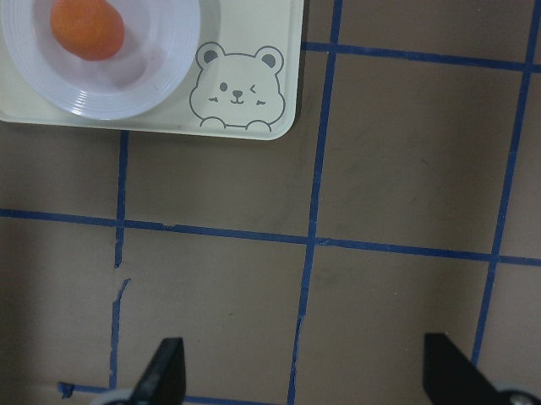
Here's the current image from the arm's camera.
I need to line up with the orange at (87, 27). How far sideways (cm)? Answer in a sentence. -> The side-to-side move that centers the gripper on the orange at (87, 27) is 20.4 cm left.
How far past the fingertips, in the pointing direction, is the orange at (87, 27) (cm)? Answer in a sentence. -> The along-axis distance from the fingertips to the orange at (87, 27) works out to 26.9 cm.
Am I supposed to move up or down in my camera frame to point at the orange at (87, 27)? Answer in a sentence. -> Judging by the wrist camera, the tool tip reaches alignment with the orange at (87, 27) by moving up.
